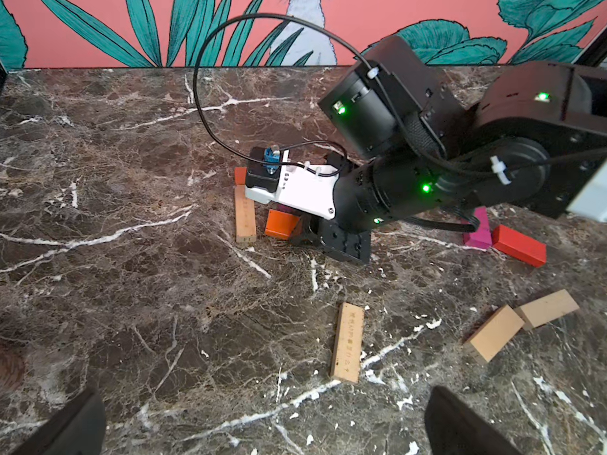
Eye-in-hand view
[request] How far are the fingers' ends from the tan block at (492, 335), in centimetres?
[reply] roughly 38.2 centimetres
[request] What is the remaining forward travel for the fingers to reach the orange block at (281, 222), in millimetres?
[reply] roughly 308 millimetres
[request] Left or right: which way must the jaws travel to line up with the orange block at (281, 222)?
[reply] right
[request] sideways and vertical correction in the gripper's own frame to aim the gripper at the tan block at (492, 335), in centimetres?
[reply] right 25.8 centimetres, down 18.7 centimetres
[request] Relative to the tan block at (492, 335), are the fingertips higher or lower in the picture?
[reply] lower
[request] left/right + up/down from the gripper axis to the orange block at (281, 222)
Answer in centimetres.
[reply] right 2.5 centimetres, down 10.4 centimetres
